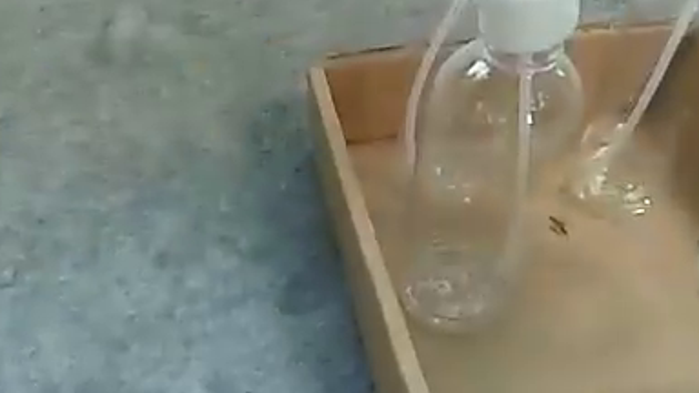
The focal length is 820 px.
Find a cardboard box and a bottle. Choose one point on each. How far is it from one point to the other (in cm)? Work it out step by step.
Cardboard box: at (614, 362), depth ≈ 26.6 cm
Bottle: at (505, 102), depth ≈ 21.4 cm
Offset across the image ≈ 8.9 cm
Depth offset = 26.6 − 21.4 = 5.2 cm
Straight-line distance = √(offset across the image² + depth offset²) = √(8.9² + 5.2²) = 10.3 cm
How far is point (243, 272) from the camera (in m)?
0.296
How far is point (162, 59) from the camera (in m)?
0.369
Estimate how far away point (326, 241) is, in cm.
30.2
